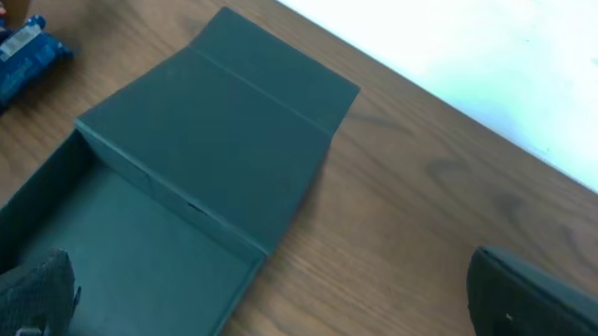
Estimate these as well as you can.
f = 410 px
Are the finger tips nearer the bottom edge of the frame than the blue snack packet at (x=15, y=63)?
Yes.
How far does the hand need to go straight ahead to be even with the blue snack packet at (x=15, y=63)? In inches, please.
13.3 inches.
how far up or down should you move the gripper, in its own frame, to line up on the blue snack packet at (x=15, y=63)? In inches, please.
Down: 1.5 inches.
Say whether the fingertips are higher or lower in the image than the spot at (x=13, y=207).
Lower.
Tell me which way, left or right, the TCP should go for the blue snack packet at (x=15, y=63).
Left.
